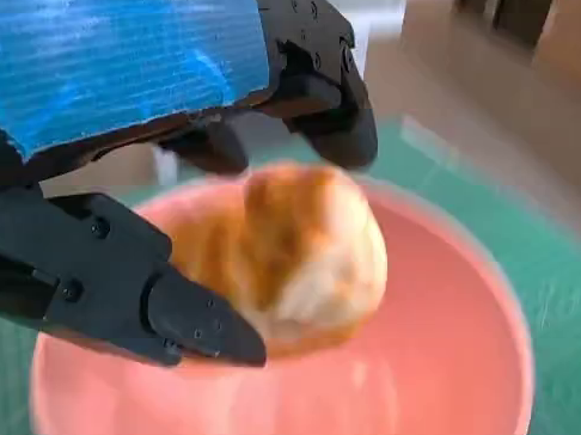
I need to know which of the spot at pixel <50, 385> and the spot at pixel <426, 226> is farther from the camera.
The spot at pixel <426, 226>.
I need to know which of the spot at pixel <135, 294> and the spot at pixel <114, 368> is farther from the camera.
The spot at pixel <114, 368>.
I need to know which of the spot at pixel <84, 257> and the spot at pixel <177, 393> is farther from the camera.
The spot at pixel <177, 393>.
